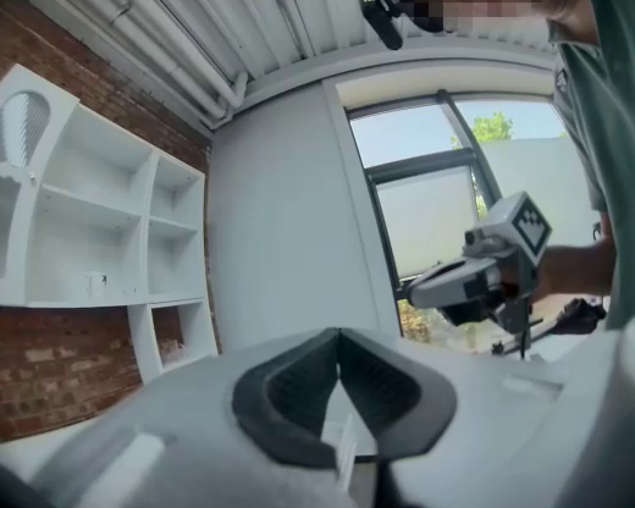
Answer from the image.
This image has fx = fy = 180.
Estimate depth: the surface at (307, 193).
about 101.6 centimeters

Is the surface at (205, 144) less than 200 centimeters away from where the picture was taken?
yes

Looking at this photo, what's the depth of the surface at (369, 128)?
about 128.4 centimeters

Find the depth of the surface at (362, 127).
about 130.1 centimeters

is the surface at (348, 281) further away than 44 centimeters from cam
yes

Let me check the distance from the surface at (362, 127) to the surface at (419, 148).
about 50.2 centimeters

